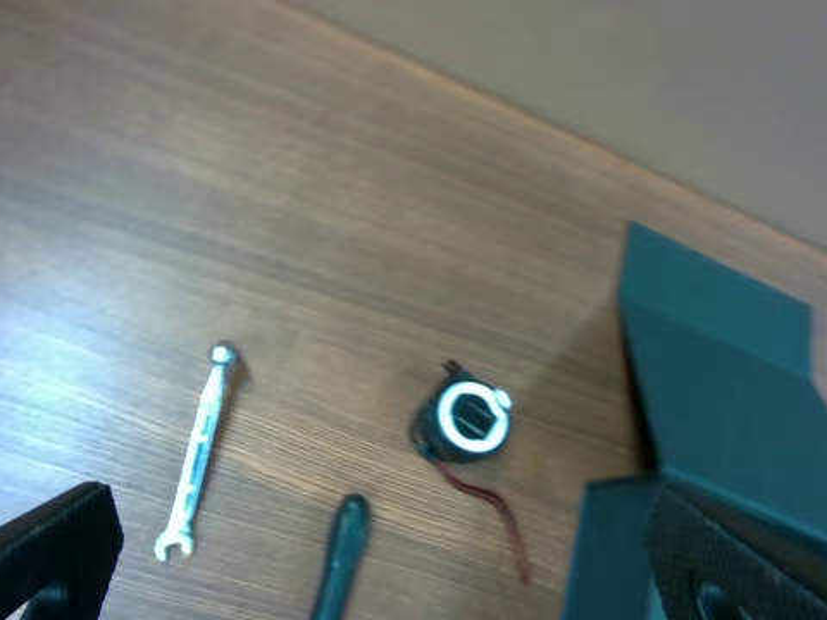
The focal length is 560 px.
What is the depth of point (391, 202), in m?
0.441
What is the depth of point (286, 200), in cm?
41.9
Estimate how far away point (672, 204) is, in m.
0.519
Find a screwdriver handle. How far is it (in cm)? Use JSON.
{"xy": [348, 534], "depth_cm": 33.2}
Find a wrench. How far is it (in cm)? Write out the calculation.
Pixel: (176, 534)
Opposite edges: (174, 544), (232, 346)
Apparent size = √((232 − 174)² + (544 − 346)²) = 206 px
Actual size ≈ 11.9 cm
Distance = focal length × actual size ÷ apparent size = 560 × 11.9 ÷ 206 = 32.3 cm
